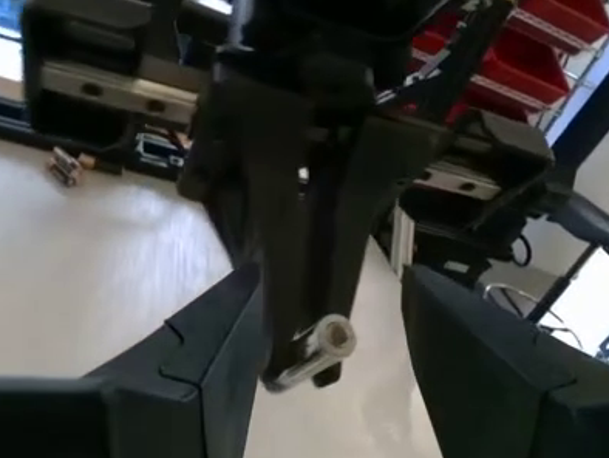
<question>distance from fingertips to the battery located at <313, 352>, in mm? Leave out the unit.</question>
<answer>27</answer>
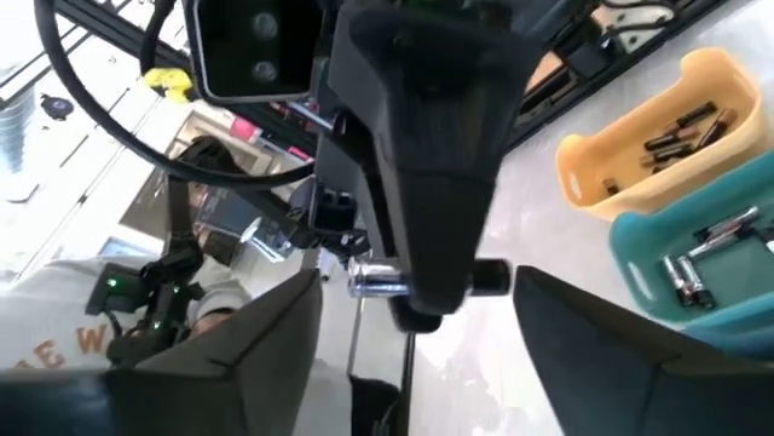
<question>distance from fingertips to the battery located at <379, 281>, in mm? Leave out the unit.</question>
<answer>14</answer>
